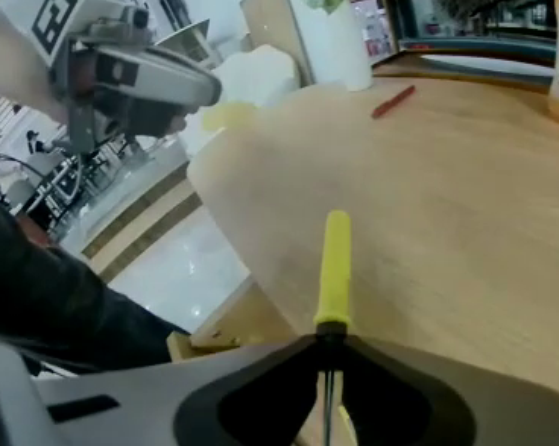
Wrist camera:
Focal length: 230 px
What is the depth value of pixel column 155, row 288?

1.22 m

Estimate the camera's range to pixel column 473, row 258.

0.13 m

Please compare pixel column 117, row 248 and pixel column 488, row 234 and say which is nearer to the camera.

pixel column 488, row 234

Please compare pixel column 131, row 205 and pixel column 316, row 78 and say which is nearer to the camera.

pixel column 316, row 78

quick q: pixel column 520, row 61 under 0.16 m from the cam?

no

